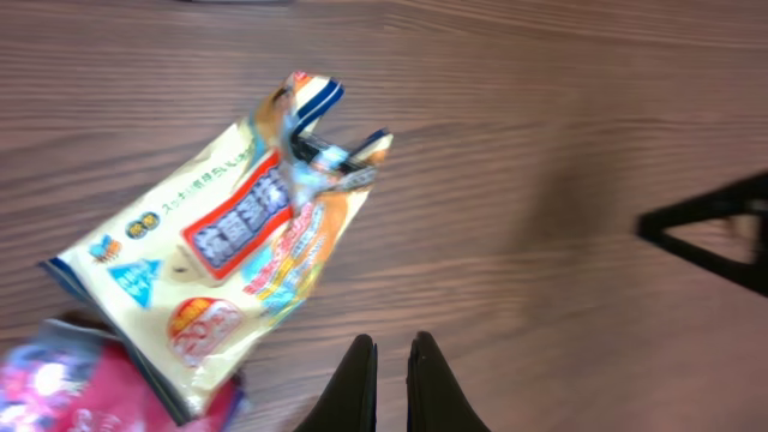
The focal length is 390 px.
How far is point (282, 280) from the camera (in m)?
0.239
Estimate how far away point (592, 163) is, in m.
0.392
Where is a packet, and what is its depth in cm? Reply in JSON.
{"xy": [196, 269], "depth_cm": 22.2}
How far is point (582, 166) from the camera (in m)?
0.388
